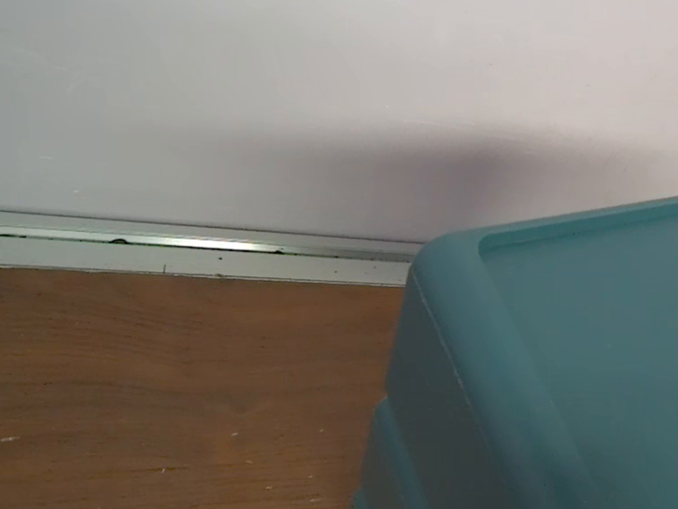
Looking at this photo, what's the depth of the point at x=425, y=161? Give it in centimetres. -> 39.4 cm
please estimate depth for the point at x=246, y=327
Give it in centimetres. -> 39.2 cm
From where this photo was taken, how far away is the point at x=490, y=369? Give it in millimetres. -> 136 mm
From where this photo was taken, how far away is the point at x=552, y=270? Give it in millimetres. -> 152 mm
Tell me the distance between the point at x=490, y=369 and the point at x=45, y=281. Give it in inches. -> 12.9 in
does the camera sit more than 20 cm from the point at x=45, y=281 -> Yep
